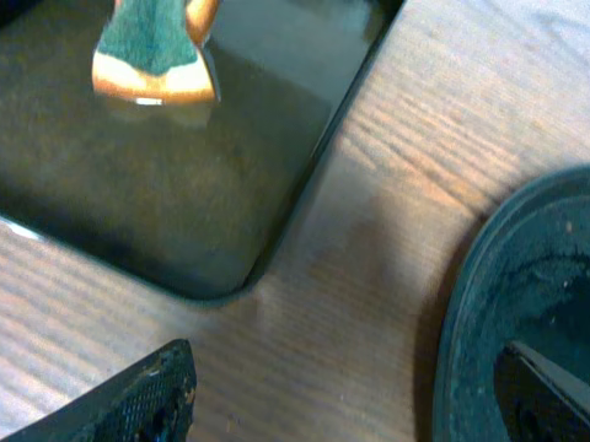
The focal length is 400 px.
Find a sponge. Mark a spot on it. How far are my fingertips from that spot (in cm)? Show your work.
Where the fingertips would meet: pixel (342, 362), depth ≈ 9.5 cm
Sponge: pixel (148, 62), depth ≈ 19.3 cm
Forward = object depth - fingertip depth = 19.3 - 9.5 = 9.8 cm
Right of the fingertips ≈ -9.6 cm
Down from the fingertips ≈ -11.2 cm
Total distance = sqrt(forward^2 + right^2 + down^2) = sqrt(9.8^2 + (-9.6)^2 + (-11.2)^2) = 17.7 cm
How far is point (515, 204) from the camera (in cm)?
23.4
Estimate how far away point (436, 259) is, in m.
0.23
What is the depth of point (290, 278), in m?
0.20
